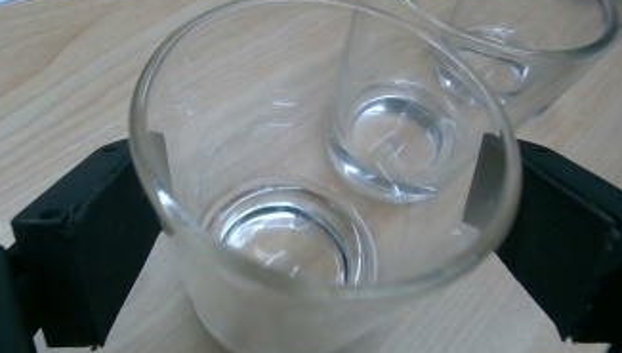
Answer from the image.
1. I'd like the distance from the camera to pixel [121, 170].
8.0cm
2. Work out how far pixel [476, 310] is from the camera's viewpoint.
15.6cm
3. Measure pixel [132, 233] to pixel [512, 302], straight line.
14.1cm
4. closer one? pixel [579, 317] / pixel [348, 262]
Pixel [579, 317]
